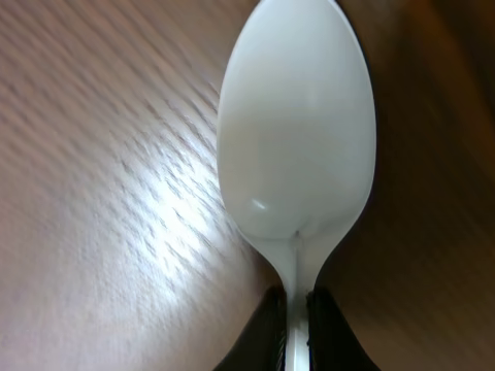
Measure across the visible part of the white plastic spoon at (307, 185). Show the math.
True size: about 3.8 cm
Edge pixels: (220, 185), (370, 185)
Size in pixels = 370 - 220 = 150 px
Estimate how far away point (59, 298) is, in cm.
10.3
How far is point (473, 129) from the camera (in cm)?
8.1
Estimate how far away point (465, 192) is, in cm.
8.7
